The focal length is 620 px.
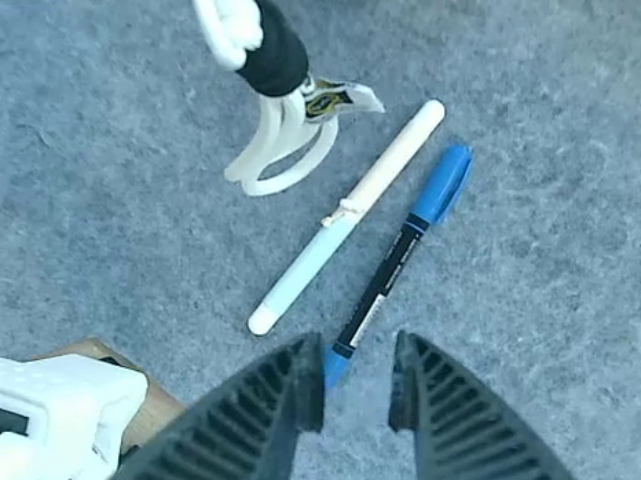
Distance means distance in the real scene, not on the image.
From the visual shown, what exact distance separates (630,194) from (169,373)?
0.242 meters

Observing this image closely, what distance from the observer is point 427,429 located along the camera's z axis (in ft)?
0.328

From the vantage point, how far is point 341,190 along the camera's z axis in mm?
312

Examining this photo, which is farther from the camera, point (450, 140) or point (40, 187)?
point (40, 187)

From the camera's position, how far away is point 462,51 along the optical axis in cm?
30.8

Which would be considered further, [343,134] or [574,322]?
[343,134]

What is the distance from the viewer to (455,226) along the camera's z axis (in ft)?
0.985

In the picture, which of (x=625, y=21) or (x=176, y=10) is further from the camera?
(x=176, y=10)

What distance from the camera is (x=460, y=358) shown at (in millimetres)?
296

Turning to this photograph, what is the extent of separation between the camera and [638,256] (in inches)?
11.19

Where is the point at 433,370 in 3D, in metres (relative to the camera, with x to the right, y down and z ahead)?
(0.021, 0.025, 0.116)

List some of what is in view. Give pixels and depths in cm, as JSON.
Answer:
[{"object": "blue pen", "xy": [402, 255], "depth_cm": 29.7}, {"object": "white pen", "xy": [347, 212], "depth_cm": 29.9}]

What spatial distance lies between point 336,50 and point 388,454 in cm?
20.3

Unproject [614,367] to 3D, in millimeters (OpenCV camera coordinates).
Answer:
(137, 60, 281)

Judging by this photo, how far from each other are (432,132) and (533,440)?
0.753 feet

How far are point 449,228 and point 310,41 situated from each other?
12.1 centimetres

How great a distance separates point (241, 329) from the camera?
1.031 feet

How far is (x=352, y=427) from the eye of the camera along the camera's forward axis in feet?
0.987
